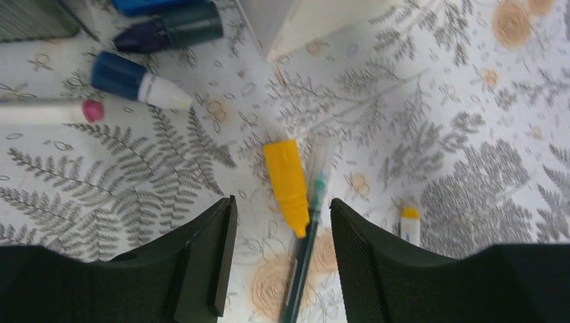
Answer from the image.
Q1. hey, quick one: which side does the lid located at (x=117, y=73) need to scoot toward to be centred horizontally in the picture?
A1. Right.

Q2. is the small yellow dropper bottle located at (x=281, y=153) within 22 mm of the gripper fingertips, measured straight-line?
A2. No.

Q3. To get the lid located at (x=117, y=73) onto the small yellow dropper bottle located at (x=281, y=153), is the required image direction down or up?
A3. Down.

